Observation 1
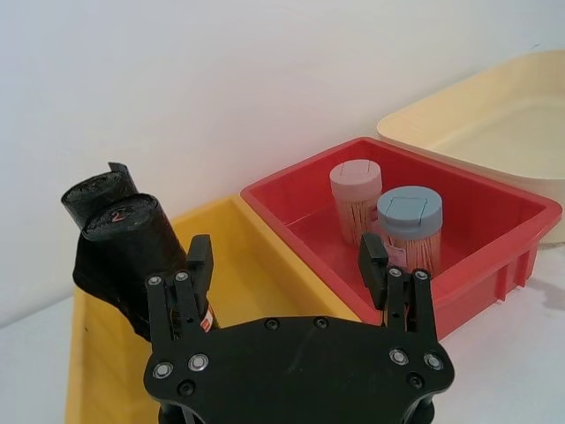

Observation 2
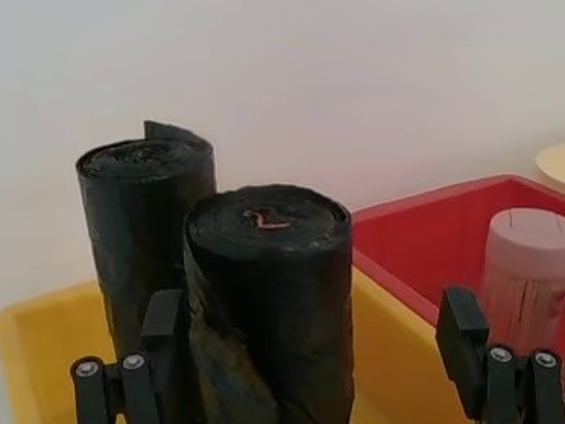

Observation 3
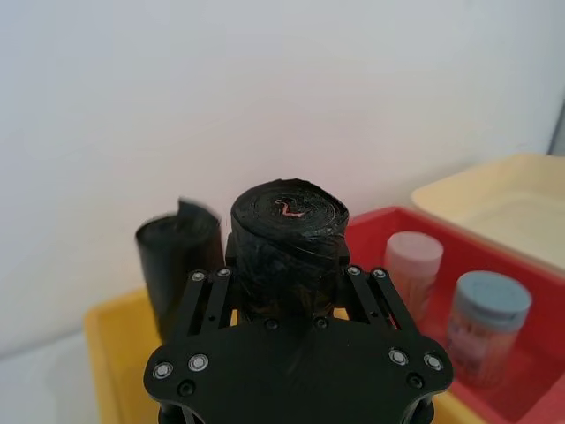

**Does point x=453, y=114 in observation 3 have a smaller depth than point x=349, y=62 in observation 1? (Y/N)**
N.

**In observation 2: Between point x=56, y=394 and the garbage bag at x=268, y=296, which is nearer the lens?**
garbage bag at x=268, y=296

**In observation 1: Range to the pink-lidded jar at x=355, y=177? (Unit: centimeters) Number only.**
33.5

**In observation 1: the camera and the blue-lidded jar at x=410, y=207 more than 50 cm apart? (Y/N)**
N.

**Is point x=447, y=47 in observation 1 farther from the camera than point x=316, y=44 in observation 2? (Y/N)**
Y.

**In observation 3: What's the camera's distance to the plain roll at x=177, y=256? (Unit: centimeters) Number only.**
18.4

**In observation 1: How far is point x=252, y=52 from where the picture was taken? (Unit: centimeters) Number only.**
41.1

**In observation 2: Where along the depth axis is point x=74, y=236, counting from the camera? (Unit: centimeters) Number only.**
38.4

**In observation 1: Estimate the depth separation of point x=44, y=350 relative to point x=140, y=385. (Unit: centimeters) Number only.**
7.2

